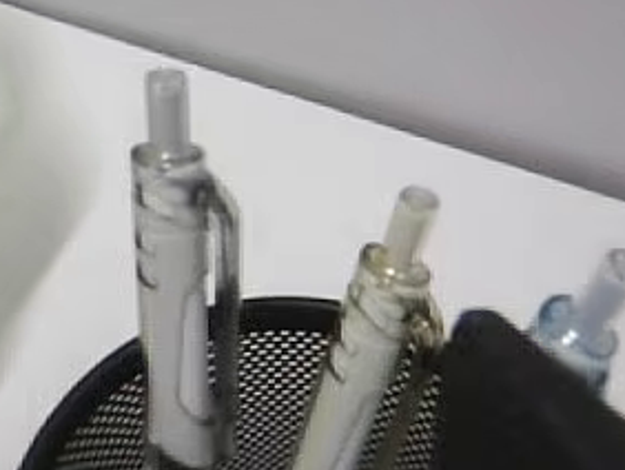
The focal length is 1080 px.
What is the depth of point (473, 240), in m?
0.29
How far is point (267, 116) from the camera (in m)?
0.32
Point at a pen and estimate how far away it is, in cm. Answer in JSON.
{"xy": [185, 207], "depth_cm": 14.0}
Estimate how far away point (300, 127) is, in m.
0.31
